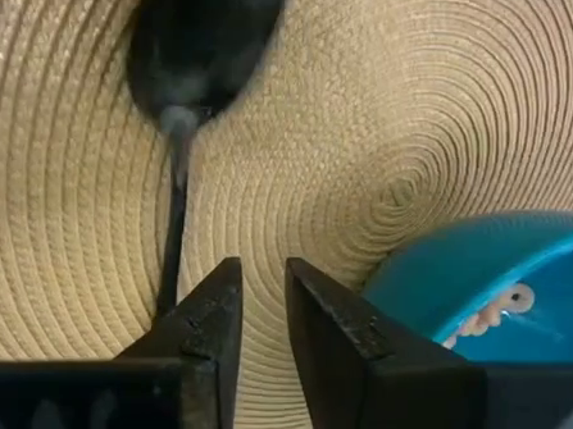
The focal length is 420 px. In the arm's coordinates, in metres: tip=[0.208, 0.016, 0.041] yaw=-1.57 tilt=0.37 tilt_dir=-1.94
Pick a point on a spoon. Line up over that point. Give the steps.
Spoon: at (198, 45)
Spot straight below the gripper: (209, 197)
Error right in the image ≈ -0.004 m
Error up in the image ≈ 0.052 m
Image right, in the arm's axes = (cos(yaw), sin(yaw)) = (cos(-1.57), sin(-1.57)) = (0.001, -1.000)
Image up, in the arm's axes = (-sin(yaw), cos(yaw)) = (1.000, 0.001)
Move = error right * image right + error up * image up = -0.004 * (0.001, -1.000) + 0.052 * (1.000, 0.001) = (0.052, 0.004) m
New position = tip + move = (0.208, 0.016) + (0.052, 0.004) = (0.260, 0.020) m
Distance to move = sqrt(0.052^2 + 0.004^2) = 0.052 m
Lined up before moving (within 0.02 m)? 0.052 >= 0.02, so no
